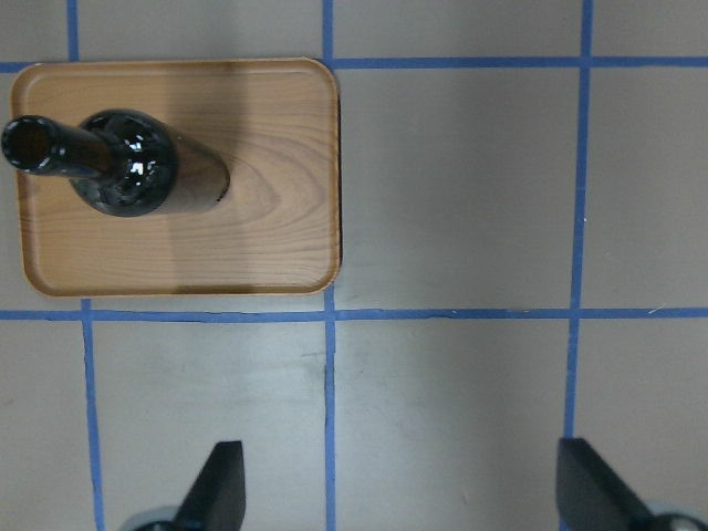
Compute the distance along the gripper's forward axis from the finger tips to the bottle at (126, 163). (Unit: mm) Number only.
151
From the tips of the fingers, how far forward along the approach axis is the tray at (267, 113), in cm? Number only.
34.6
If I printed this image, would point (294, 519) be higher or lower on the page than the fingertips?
lower
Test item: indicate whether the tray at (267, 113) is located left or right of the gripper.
left
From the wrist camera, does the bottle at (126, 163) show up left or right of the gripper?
left
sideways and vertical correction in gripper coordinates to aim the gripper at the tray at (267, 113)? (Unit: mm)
left by 98, up by 169
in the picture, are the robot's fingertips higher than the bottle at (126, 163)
no
